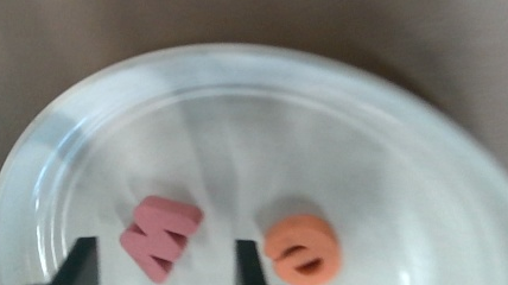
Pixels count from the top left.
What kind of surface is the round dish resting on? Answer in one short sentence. It is resting on a plain brownish-grey surface.
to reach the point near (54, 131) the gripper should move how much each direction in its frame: Approximately 4.0cm left, 4.8cm up and 0.3cm forward.
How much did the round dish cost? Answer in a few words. Can't tell from the photo.
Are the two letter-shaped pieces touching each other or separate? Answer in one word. Separate
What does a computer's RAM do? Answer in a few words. Temporarily stores data in use.
